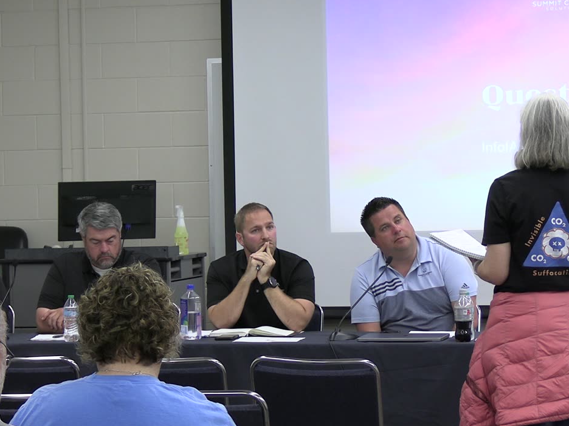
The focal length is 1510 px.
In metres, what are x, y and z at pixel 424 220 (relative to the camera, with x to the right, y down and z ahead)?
(0.81, 0.04, 8.72)

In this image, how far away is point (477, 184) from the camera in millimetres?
8608

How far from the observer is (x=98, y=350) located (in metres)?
3.00

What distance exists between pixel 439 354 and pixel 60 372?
1.31 meters

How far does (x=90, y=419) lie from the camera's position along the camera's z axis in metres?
2.81

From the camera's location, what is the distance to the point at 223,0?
9.24m

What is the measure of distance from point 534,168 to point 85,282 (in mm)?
3327

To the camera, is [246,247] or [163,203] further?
[163,203]

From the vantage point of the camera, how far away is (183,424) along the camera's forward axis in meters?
2.80

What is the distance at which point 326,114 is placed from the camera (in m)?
8.93

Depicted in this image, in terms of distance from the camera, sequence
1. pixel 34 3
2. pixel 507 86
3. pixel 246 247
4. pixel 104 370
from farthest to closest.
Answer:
pixel 34 3
pixel 507 86
pixel 246 247
pixel 104 370

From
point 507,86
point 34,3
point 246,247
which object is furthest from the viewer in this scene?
point 34,3

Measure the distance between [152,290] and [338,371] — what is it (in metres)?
1.48

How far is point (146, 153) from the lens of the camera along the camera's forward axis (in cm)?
996

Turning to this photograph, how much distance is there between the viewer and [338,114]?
891cm

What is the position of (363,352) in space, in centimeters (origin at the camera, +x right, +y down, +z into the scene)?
(28, 50, 536)

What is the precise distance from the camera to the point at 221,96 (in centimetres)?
957

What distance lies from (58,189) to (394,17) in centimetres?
229

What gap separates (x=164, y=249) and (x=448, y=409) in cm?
322

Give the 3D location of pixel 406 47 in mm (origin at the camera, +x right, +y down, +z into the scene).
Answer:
(711, -967, 8788)

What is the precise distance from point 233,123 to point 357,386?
15.6ft

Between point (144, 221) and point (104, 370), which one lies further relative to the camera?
point (144, 221)

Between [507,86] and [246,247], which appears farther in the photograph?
[507,86]
